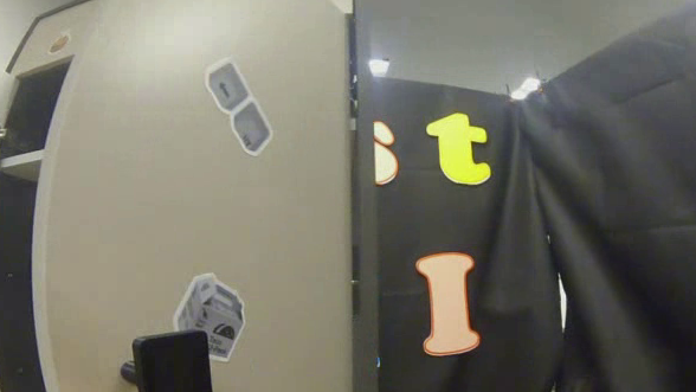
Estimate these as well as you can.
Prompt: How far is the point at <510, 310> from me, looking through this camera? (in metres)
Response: roughly 0.949 m

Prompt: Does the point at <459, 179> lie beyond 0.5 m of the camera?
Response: yes

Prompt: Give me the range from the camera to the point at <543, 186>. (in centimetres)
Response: roughly 105.6 cm

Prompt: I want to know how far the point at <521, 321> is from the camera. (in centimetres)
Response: roughly 92.9 cm

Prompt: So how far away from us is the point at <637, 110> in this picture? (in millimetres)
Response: roughly 674 mm

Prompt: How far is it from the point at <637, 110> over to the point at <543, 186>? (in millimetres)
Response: roughly 443 mm

